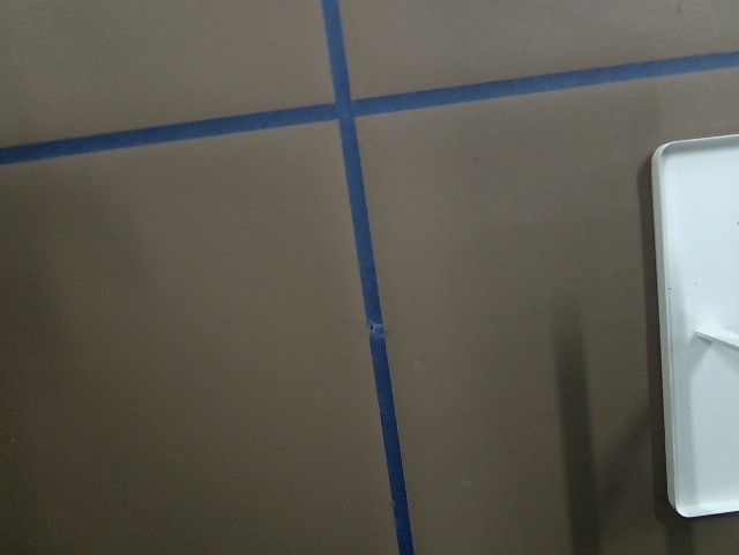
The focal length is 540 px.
estimated depth of the surface at (689, 282) (mm)	338
depth at the surface at (635, 88) (mm)	323
the surface at (544, 441) camera range (mm)	350
depth reading for the surface at (252, 298) (mm)	334
depth to the surface at (4, 347) (mm)	334
estimated depth of the surface at (34, 357) (mm)	335
camera range to the surface at (498, 530) (mm)	357
point-to-point distance the surface at (252, 298)–the surface at (4, 347) (mm)	158
